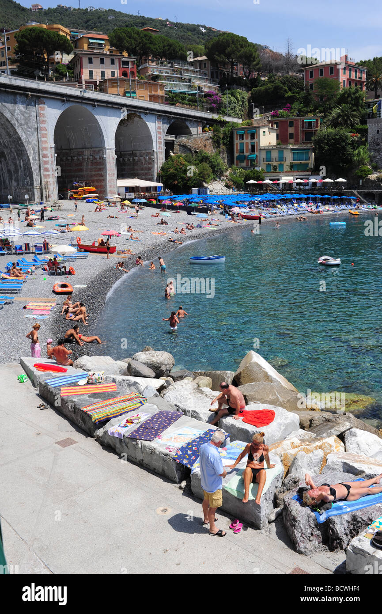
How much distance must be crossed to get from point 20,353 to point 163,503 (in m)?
9.75

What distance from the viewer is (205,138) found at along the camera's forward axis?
76875mm

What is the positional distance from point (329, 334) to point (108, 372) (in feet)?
31.0

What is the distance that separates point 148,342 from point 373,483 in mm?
12461

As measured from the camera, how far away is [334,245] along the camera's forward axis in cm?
4262

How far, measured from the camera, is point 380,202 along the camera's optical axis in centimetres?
7275

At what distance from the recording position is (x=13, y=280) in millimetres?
24031

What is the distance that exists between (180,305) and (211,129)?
6229cm

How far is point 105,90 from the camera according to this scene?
243 ft

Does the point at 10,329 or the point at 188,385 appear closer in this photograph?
the point at 188,385

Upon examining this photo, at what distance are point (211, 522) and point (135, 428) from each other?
260cm

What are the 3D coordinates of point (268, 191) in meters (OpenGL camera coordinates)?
(11.77, 17.48, -73.25)

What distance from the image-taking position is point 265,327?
2014 centimetres

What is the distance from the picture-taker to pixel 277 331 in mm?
19594

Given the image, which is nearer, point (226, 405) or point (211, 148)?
point (226, 405)

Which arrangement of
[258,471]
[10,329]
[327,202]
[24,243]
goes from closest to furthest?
[258,471] < [10,329] < [24,243] < [327,202]

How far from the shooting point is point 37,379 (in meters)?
11.2

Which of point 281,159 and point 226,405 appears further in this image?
point 281,159

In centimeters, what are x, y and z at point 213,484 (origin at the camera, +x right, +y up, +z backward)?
(30, -236, -643)

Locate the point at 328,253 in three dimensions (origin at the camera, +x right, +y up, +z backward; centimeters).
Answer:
(1104, 428, -3888)

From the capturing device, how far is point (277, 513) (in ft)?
22.3

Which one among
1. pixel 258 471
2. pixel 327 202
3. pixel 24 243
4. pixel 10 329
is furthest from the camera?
pixel 327 202

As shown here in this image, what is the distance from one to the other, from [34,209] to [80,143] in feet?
63.7
